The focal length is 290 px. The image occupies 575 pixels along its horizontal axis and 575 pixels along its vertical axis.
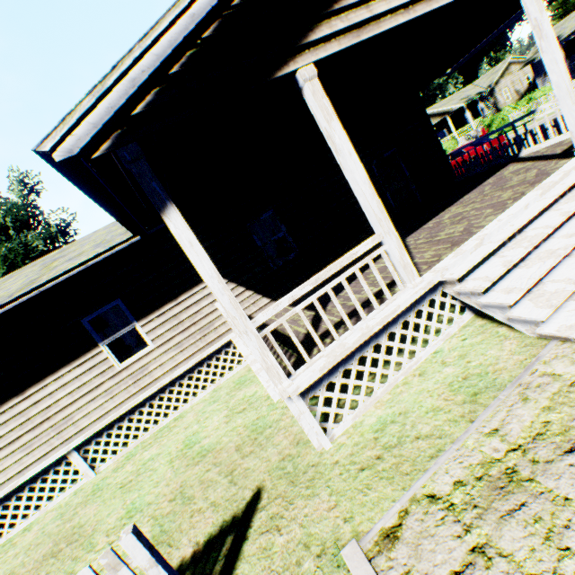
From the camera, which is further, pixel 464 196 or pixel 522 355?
pixel 464 196

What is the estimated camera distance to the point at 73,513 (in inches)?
247

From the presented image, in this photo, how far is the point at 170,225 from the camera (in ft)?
10.8

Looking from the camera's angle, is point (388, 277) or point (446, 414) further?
point (388, 277)

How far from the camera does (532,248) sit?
4414 millimetres

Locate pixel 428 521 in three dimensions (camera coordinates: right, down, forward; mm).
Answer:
(1243, 2069, 2541)

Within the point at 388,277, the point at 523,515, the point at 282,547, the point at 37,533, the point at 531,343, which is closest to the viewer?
the point at 523,515

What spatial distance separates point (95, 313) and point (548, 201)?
9834 mm

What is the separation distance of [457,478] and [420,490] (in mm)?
365

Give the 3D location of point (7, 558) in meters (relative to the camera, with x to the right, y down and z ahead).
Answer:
(-5.93, 5.74, 6.09)

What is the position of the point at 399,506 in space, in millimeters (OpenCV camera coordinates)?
(1083, 2118, 2783)

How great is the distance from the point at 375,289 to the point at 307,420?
2.75m

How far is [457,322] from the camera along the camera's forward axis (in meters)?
4.72

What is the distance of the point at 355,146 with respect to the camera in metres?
9.70

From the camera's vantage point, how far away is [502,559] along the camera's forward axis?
206 cm

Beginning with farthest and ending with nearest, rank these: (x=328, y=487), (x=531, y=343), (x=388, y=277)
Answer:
(x=388, y=277) → (x=531, y=343) → (x=328, y=487)

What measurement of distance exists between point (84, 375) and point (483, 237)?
9.29 m

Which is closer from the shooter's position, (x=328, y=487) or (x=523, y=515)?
(x=523, y=515)

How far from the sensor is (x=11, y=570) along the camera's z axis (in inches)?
221

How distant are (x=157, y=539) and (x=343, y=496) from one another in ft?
9.87

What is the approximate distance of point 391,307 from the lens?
4.20 meters

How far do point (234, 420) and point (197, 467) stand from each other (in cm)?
110

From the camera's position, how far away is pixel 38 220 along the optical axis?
118 ft
